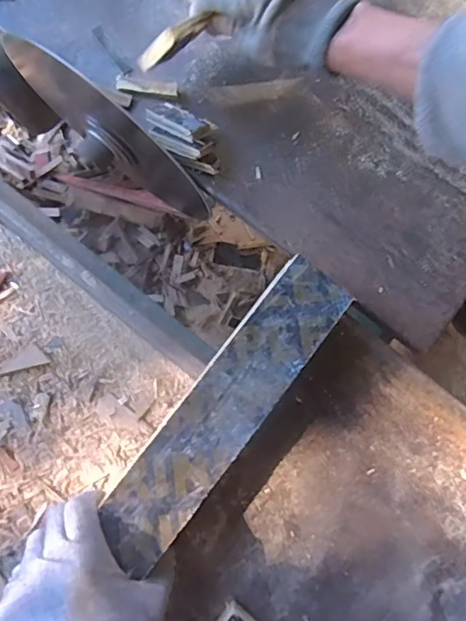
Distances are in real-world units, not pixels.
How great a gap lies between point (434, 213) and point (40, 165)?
0.76 metres

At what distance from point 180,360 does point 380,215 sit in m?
0.26

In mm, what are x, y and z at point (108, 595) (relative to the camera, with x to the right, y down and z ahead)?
(-90, 204, 413)

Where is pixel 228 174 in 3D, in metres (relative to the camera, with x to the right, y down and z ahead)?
(-0.005, -0.138, 0.522)

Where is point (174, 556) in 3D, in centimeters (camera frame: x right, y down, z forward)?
(-5.1, 21.2, 49.5)

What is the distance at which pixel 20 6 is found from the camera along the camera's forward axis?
0.53 m

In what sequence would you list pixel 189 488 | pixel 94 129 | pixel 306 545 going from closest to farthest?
pixel 189 488 → pixel 306 545 → pixel 94 129

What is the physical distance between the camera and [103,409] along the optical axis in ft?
1.83

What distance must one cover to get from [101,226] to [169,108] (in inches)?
18.91

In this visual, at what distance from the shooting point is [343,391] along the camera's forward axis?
0.53 metres

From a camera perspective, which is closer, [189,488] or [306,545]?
[189,488]

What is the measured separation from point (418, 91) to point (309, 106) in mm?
206

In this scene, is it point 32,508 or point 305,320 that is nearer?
point 305,320

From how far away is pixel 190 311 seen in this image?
942mm

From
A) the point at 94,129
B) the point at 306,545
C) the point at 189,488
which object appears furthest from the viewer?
the point at 94,129

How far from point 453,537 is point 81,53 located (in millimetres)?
595

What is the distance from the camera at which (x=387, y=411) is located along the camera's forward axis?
51.7 centimetres

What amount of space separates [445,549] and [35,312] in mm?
454

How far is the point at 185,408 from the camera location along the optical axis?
455 mm

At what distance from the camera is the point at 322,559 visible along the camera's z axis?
50.3cm

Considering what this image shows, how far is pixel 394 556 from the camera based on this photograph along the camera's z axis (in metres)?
0.51

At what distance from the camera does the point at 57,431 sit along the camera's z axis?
0.56m

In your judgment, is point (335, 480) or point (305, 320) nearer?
point (305, 320)
